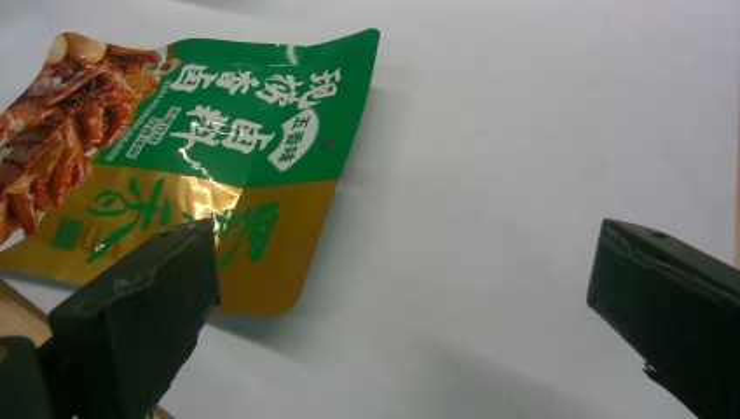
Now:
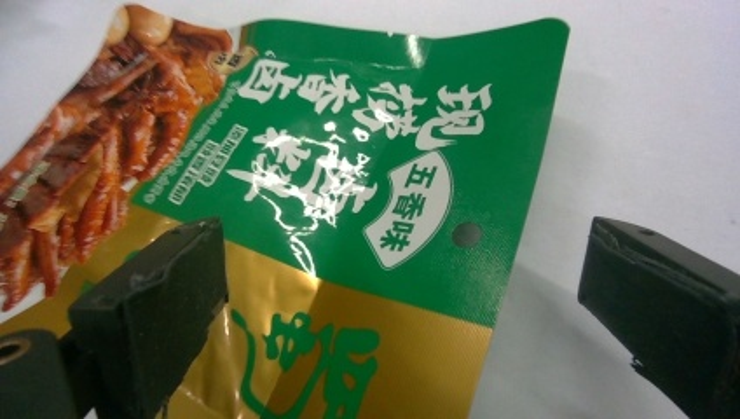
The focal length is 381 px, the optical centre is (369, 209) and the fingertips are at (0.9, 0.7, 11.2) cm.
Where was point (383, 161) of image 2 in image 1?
[278, 119]
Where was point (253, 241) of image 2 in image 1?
[194, 172]
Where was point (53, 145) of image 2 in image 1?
[8, 139]
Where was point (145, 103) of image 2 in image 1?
[94, 101]
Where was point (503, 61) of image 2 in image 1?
[346, 55]
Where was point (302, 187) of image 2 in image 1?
[224, 138]
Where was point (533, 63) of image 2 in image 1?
[362, 54]
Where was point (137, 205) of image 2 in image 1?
[100, 163]
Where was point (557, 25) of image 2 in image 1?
[373, 31]
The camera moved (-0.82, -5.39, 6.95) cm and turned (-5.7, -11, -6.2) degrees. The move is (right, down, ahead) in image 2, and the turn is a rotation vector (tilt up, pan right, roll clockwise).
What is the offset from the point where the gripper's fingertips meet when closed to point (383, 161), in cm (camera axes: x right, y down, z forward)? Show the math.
In image 1: (278, 119)
Lens distortion: small
Corrected for the turn = (278, 119) rotated by (5.7, 11, 6.2) degrees = (363, 75)
Parallax in y = 75 - 161 = -86 px
Pixels from centre = 75 - 209 = -134 px
Depth = (focal length · move down - pixels from centre · move ahead) / parallax = (381 · (-5.39) - (-134) · 6.95) / (-86) = (-2053.59 - (-931.3)) / (-86) = -1122.29 / (-86) = 13.0 cm
Right of the camera = (x - centre x) · depth / focal length = (383 - 369) · 13.0 / 381 = 0.5 cm
Down from the camera = (y - centre y) · depth / focal length = (161 - 209) · 13.0 / 381 = -1.6 cm
Offset = (right, down, depth) - fingertips = (0.5, -1.6, 13.0) - (0.9, 0.7, 11.2) = (-0.4, -2.3, 1.8) cm
Between the fingers? no
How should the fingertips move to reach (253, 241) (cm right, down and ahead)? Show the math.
In image 1: (194, 172)
Lens distortion: small
Corrected for the turn = (194, 172) rotated by (5.7, 11, 6.2) degrees = (281, 123)
Parallax in y = 123 - 241 = -118 px
Pixels from centre = 123 - 209 = -86 px
Depth = (focal length · move down - pixels from centre · move ahead) / parallax = (381 · (-5.39) - (-86) · 6.95) / (-118) = (-2053.59 - (-597.7)) / (-118) = -1455.89 / (-118) = 12.3 cm
Right of the camera = (x - centre x) · depth / focal length = (253 - 369) · 12.3 / 381 = -3.7 cm
Down from the camera = (y - centre y) · depth / focal length = (241 - 209) · 12.3 / 381 = 1.0 cm
Offset = (right, down, depth) - fingertips = (-3.7, 1.0, 12.3) - (0.9, 0.7, 11.2) = (-4.6, 0.3, 1.1) cm
Between the fingers? maybe
